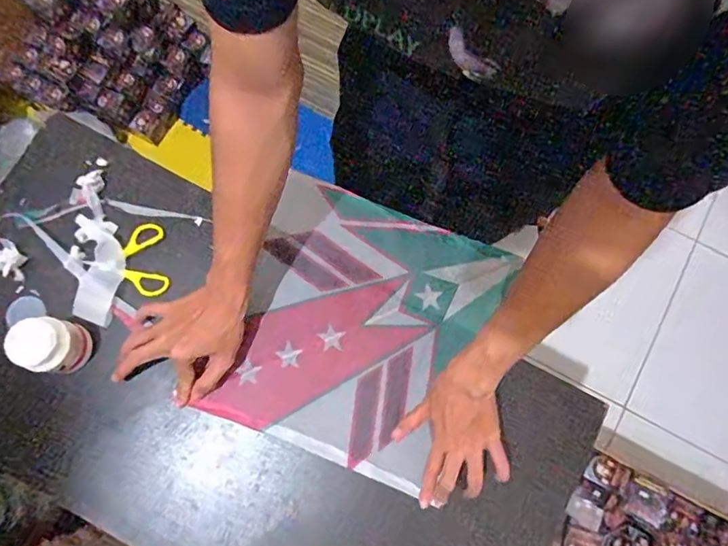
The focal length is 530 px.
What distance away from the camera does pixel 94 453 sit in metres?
0.615

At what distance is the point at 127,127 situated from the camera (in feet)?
4.476

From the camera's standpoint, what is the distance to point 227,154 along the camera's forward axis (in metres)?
0.467

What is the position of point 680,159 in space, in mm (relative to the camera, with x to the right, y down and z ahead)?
(211, -76, 357)

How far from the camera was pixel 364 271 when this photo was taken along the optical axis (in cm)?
65.5

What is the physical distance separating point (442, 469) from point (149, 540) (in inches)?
13.02

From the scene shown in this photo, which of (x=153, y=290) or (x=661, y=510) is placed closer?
(x=153, y=290)

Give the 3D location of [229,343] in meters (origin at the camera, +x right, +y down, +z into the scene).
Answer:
(-0.147, 0.076, 0.577)

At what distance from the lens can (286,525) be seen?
1.993 feet

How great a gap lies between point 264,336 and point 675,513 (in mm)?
779

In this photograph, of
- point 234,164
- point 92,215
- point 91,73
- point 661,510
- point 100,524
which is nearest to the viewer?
point 234,164

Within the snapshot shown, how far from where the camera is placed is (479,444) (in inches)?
22.04

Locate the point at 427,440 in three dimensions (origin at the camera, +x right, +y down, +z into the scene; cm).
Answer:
(7.3, 19.3, 60.9)

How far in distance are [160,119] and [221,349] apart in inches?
40.58

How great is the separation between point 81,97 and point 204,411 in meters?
1.034

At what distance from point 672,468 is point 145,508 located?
1.208m

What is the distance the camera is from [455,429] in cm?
56.5

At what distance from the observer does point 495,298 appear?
64.2cm

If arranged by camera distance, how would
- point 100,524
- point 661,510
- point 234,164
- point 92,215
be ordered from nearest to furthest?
point 234,164
point 100,524
point 92,215
point 661,510

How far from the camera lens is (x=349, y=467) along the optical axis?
1.999 ft

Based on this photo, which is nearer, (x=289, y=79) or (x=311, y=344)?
(x=289, y=79)

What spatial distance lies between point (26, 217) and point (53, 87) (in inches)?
32.29

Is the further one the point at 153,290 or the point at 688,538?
the point at 688,538
